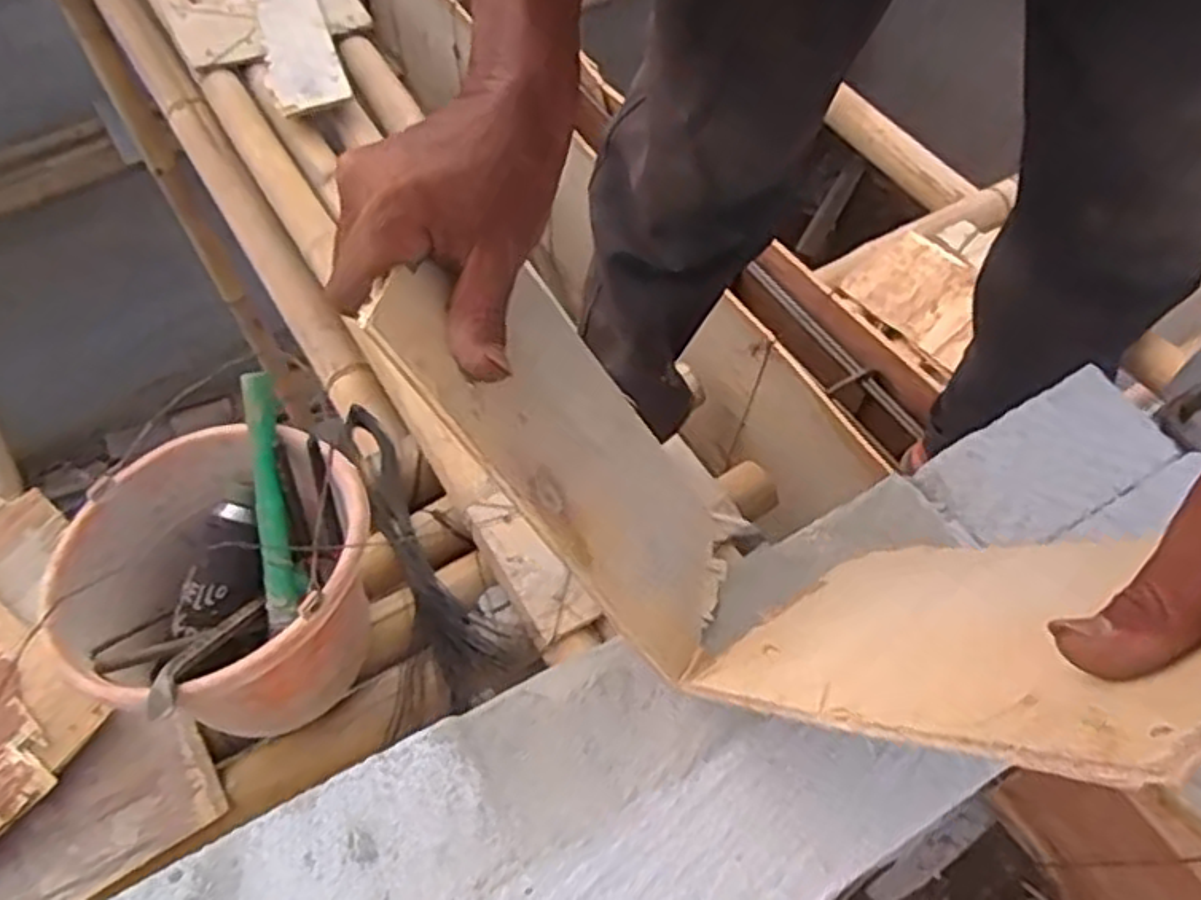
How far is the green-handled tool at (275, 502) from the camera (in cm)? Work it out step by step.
Opposite edges: (261, 372), (290, 623)
Real size across the view ≈ 24.0 cm
Size in pixels = sqrt((290 - 261)^2 + (623 - 372)^2) = 253 px
Focal length ≈ 930 px
Depth = focal length * real size / size in pixels = 930 * 24.0 / 253 = 88.2 cm
